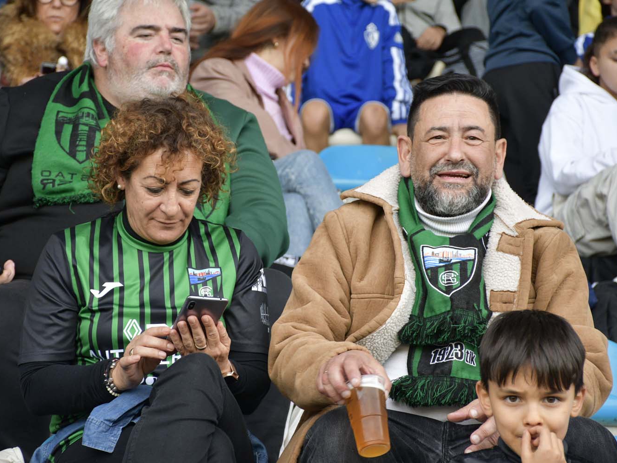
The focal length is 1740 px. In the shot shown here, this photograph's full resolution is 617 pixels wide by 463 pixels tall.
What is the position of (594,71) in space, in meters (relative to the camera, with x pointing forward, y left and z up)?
(9.30, -1.53, 0.85)

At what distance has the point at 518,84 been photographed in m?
10.1

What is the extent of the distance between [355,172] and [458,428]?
15.5ft

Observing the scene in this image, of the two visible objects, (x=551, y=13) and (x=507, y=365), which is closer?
(x=507, y=365)

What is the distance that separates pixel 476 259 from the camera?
14.8ft

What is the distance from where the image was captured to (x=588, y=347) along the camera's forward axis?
4165mm

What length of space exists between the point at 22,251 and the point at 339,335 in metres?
1.49

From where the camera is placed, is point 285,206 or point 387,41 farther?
point 387,41

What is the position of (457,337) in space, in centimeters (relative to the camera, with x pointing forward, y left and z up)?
(432, -37, -26)

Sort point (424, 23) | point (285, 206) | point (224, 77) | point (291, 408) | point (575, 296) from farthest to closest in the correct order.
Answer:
point (424, 23) > point (224, 77) > point (285, 206) > point (291, 408) > point (575, 296)

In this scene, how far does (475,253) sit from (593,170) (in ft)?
13.2

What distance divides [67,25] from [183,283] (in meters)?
4.01

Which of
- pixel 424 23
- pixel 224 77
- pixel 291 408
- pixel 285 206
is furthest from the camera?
pixel 424 23

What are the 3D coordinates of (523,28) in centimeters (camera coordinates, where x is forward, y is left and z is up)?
(1056, -130, 124)

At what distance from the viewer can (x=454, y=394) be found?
13.6ft

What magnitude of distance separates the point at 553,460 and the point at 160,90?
115 inches

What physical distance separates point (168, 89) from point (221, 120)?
368mm

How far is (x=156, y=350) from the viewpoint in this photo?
3.91 meters

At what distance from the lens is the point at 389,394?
13.9 ft

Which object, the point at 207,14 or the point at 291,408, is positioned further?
the point at 207,14

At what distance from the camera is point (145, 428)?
370 centimetres

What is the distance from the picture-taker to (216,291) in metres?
4.57

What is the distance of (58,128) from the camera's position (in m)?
5.83
